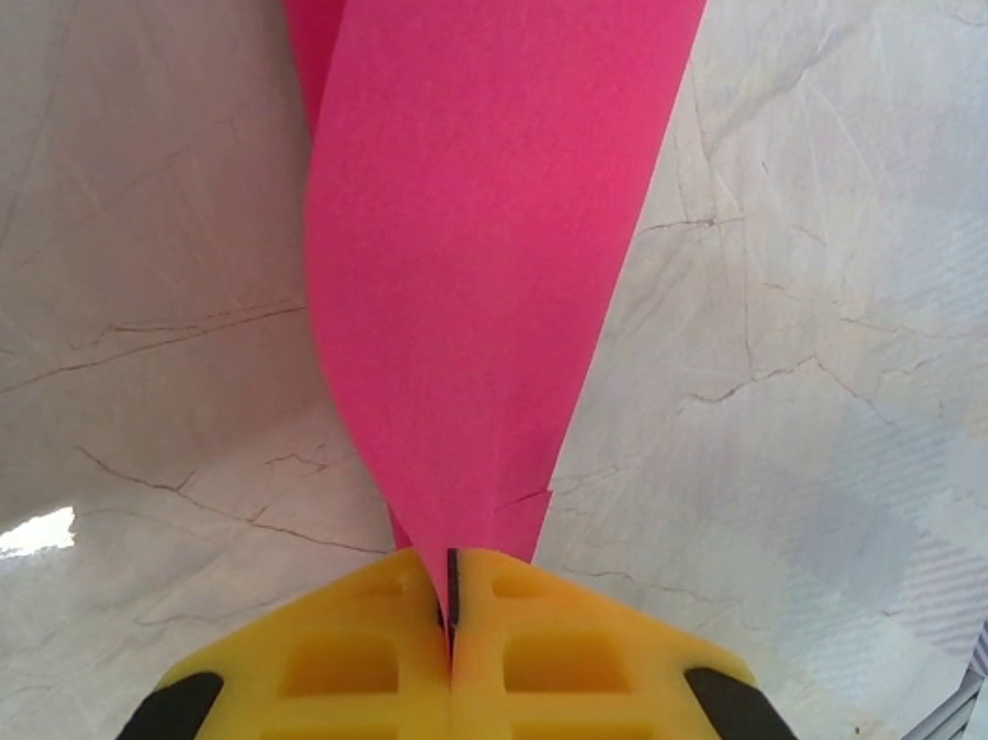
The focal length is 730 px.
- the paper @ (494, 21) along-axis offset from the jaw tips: 4.9 centimeters
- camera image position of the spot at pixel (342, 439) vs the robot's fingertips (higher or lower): higher
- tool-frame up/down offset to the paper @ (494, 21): up by 6.4 centimeters
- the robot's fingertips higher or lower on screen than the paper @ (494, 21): lower
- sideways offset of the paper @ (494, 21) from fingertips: right by 0.7 centimeters
